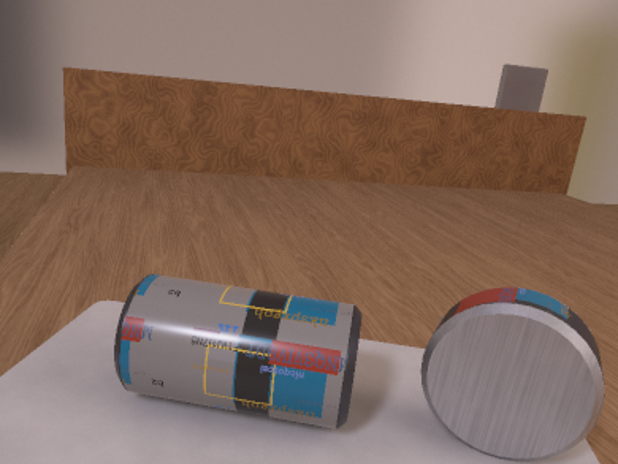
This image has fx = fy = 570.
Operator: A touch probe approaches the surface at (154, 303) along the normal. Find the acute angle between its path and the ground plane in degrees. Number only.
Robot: 56
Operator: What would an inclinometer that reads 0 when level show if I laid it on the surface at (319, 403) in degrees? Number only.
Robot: 80
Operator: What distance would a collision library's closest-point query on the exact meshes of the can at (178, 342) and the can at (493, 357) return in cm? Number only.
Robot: 3.4
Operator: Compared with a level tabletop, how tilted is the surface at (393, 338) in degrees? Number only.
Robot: 2
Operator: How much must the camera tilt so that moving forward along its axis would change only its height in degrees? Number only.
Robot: 75
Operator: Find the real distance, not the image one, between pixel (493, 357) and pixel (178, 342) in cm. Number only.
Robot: 15.5
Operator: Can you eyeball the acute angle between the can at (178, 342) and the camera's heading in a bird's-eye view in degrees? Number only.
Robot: 84
